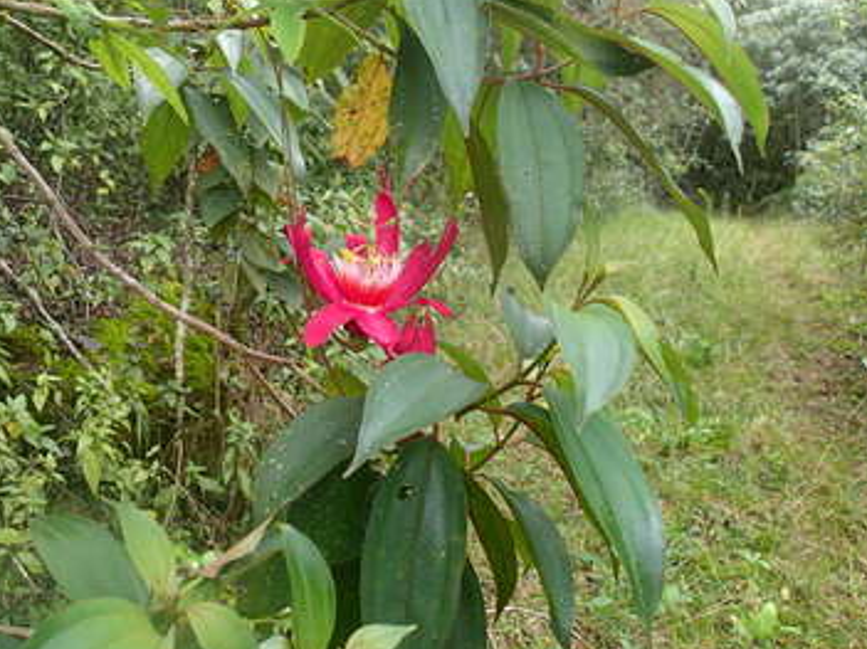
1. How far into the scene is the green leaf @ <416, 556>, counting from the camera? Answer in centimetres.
65.8
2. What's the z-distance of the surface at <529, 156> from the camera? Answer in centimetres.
63.9
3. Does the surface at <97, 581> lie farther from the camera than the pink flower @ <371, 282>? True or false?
false
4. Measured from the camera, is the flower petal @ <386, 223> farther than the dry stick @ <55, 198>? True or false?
false
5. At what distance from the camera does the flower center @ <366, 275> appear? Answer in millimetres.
763
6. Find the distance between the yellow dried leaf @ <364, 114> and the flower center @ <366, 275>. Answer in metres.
0.115
